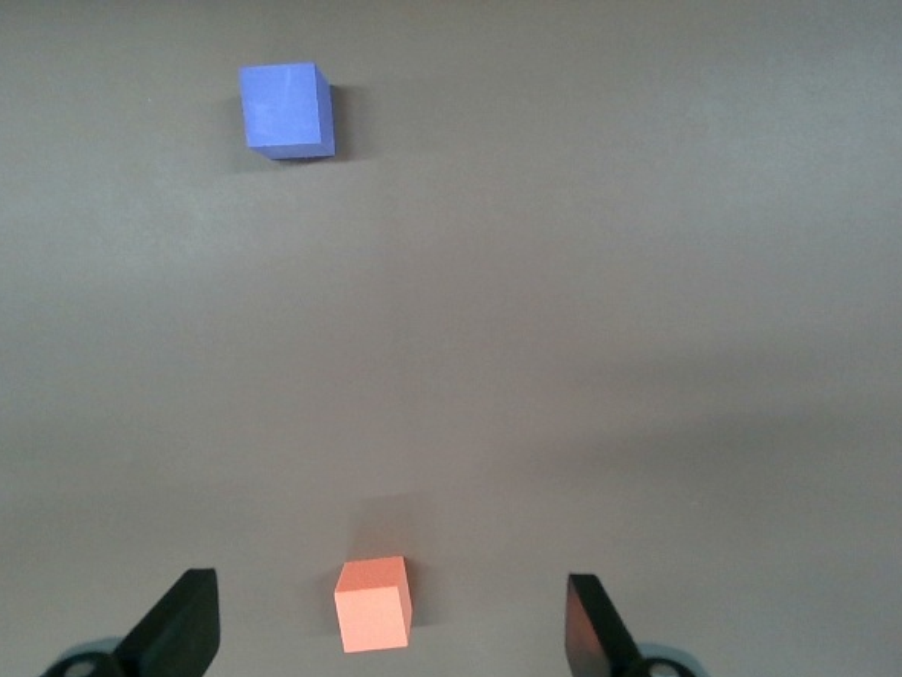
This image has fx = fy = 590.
To come at the orange block near (372, 602) from its side facing away from the gripper, should you approach it from its right or left, in the camera's view? Left.
If the image is covered over from the bottom upward, is the purple block near (283, 110) hidden before the orange block near (372, 602)? No.
Should an alarm that triggers when the orange block near (372, 602) is right of the gripper in the camera view stay silent? Yes.
